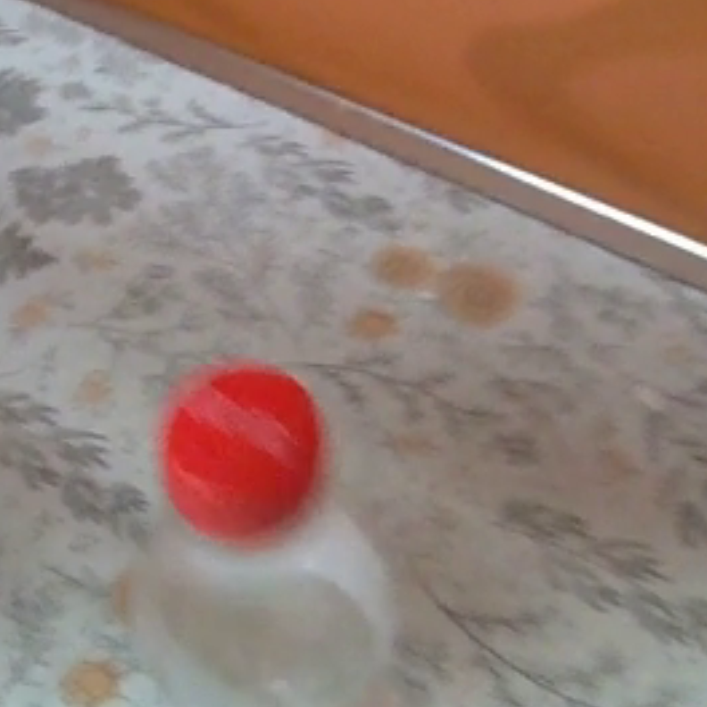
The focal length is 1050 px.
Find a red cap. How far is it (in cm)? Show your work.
Location: (239, 445)
Edges: (241, 365), (241, 539)
Apparent span = 539 - 365 = 174 px
Physical span ≈ 3.0 cm
Depth = focal length · physical span / apparent span = 1050 · 3.0 / 174 = 18.1 cm
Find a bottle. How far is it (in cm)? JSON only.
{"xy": [263, 619], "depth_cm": 21.2}
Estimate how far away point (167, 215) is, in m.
0.550
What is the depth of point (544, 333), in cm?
49.4
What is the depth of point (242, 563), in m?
0.205
